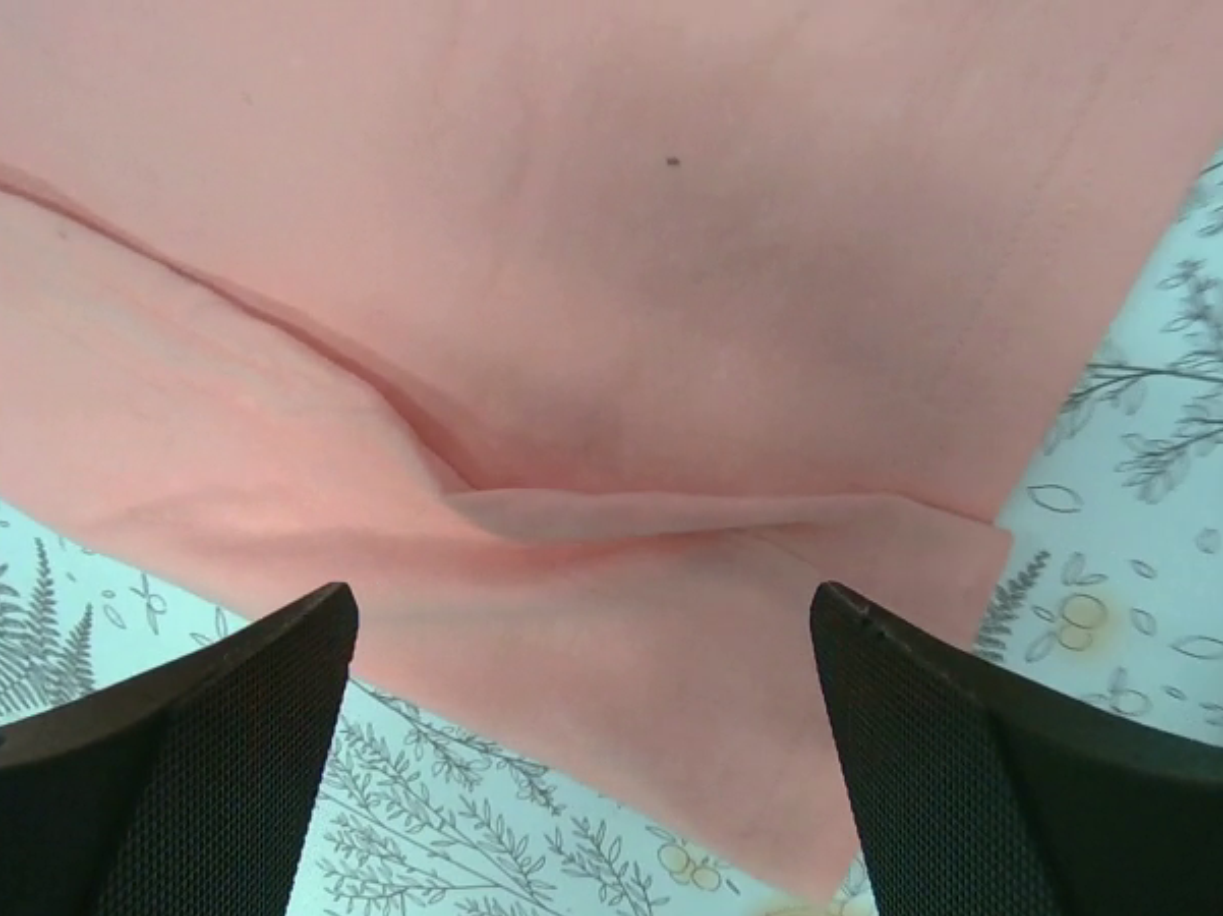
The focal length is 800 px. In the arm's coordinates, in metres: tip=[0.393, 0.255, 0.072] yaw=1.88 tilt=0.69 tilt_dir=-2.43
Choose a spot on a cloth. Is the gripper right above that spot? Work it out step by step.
Cloth: at (580, 330)
Spot straight below the gripper: (646, 528)
Gap right in the picture ≈ -0.018 m
Gap up in the picture ≈ 0.047 m
Picture right, in the arm's axes = (cos(yaw), sin(yaw)) = (cos(1.88), sin(1.88)) = (-0.304, 0.953)
Picture up, in the arm's axes = (-sin(yaw), cos(yaw)) = (-0.953, -0.304)
Move = gap right * picture right + gap up * picture up = -0.018 * (-0.304, 0.953) + 0.047 * (-0.953, -0.304) = (-0.039, -0.031) m
Goal = tip + move = (0.393, 0.255) + (-0.039, -0.031) = (0.354, 0.224) m
Length of the move = sqrt((-0.039)^2 + (-0.031)^2) = 0.050 m
Lined up (within 0.02 m)? 0.050 >= 0.02, so no
